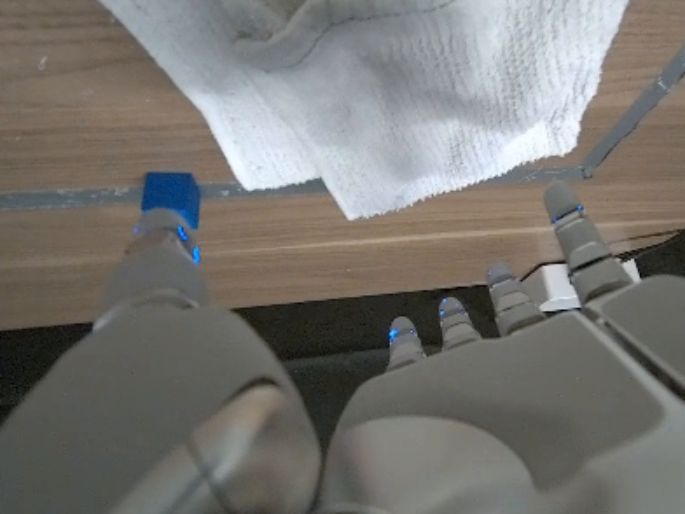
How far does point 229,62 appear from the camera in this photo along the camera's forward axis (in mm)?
192

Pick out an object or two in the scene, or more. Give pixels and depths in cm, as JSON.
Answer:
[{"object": "cloth", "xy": [383, 51], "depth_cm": 18.6}, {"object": "blue block", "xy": [168, 196], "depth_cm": 26.6}]

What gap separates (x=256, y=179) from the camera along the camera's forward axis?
0.27 meters

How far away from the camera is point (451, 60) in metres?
0.19

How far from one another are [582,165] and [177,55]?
28.1cm

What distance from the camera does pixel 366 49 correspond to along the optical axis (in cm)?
18.6

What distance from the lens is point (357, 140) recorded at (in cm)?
24.2

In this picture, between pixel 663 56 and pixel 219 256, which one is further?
pixel 219 256

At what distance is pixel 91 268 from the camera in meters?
0.39

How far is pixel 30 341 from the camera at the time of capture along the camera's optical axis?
1.680 feet

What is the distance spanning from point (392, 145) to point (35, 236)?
0.889ft

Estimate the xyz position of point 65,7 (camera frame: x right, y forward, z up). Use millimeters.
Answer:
(-104, 170, 88)

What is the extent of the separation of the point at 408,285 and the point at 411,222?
17.3 cm

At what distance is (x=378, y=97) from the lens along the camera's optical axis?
21.2cm

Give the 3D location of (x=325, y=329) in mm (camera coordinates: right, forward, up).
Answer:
(-17, 493, -82)

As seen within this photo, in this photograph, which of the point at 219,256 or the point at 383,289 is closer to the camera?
the point at 219,256

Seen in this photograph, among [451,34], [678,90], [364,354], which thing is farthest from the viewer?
[364,354]

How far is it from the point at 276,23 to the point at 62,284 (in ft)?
1.13
